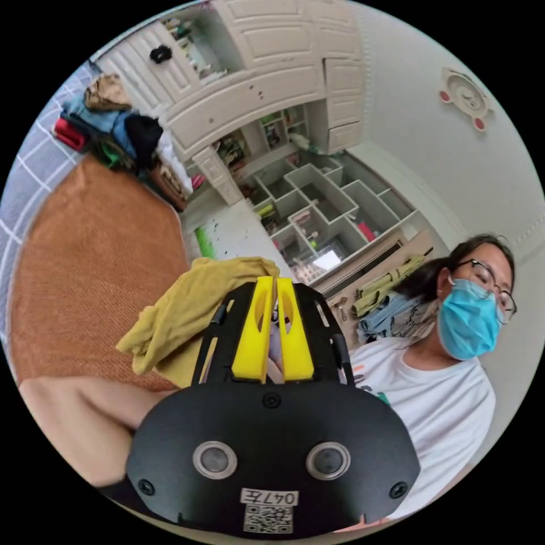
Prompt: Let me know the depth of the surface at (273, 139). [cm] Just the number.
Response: 255

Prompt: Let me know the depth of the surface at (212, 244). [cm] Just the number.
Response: 279

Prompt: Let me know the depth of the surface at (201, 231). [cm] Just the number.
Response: 293

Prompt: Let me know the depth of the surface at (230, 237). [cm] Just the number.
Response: 272

